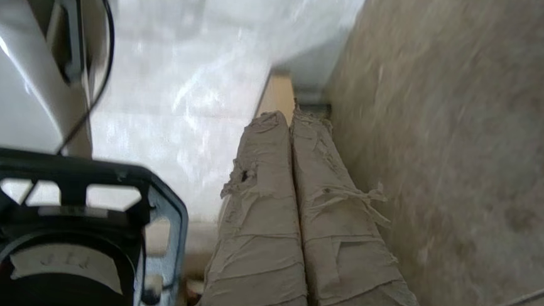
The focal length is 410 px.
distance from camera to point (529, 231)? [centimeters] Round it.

38cm

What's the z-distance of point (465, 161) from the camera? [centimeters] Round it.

47cm

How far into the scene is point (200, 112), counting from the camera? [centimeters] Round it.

99cm

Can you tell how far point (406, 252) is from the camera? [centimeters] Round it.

58cm

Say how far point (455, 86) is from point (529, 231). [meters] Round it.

0.20m

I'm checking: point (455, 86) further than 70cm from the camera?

no

